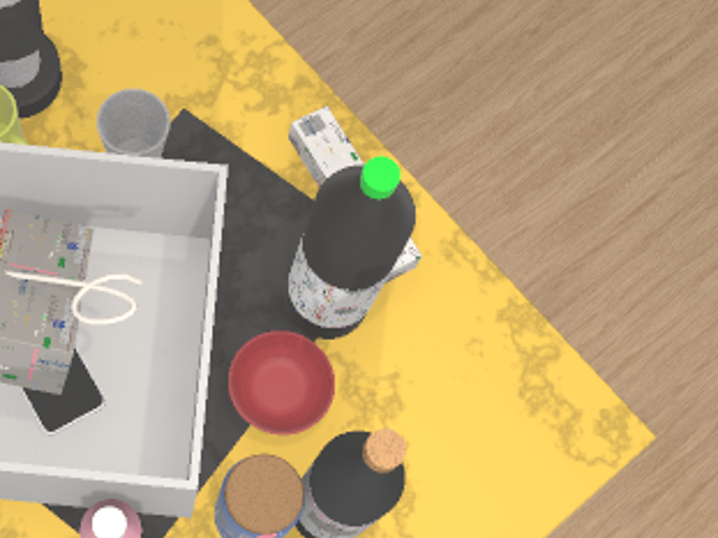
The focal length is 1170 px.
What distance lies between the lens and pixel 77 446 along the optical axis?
44.48 inches

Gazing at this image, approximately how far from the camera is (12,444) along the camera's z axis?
3.673 feet

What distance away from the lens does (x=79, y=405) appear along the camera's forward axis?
1.14 metres

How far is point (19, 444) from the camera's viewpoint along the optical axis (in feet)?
3.68

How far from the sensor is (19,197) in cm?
114.5
